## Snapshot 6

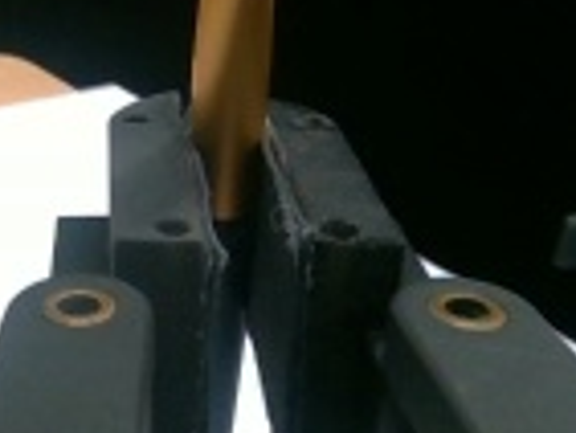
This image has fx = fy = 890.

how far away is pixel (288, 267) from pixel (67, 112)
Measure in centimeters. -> About 52.3 cm
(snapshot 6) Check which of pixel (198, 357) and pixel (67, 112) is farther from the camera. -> Pixel (67, 112)
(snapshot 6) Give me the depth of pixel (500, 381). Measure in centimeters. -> About 6.9 cm
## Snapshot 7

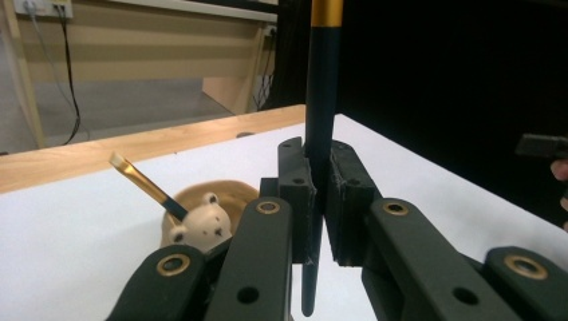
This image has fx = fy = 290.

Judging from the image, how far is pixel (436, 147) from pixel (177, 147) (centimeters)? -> About 102.4 cm
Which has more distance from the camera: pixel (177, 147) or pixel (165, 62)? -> Pixel (165, 62)
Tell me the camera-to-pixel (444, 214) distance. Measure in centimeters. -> About 40.5 cm
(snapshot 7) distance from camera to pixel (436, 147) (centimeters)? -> About 112.8 cm
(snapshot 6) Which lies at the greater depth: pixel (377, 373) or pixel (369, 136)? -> Pixel (369, 136)
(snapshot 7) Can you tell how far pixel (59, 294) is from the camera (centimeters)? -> About 20.7 cm
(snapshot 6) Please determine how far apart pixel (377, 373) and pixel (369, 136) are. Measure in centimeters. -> About 120.4 cm
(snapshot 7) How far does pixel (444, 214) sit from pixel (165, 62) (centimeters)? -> About 152.1 cm
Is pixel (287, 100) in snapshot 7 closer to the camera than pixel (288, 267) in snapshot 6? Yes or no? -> No
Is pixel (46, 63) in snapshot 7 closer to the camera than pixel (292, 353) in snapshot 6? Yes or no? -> No
